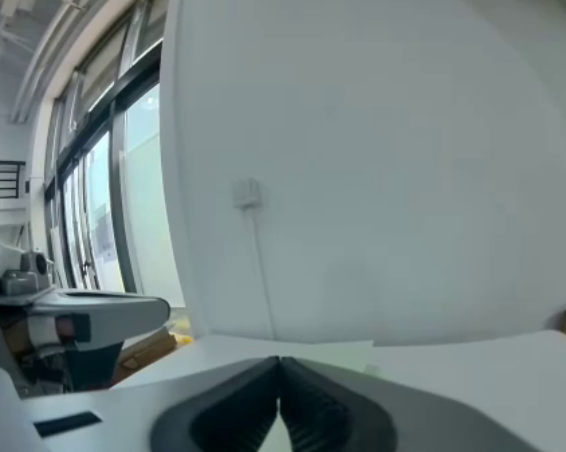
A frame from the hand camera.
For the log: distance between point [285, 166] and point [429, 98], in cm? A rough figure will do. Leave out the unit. 50
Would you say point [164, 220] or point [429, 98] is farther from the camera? point [164, 220]
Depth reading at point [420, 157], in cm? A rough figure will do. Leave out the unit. 50
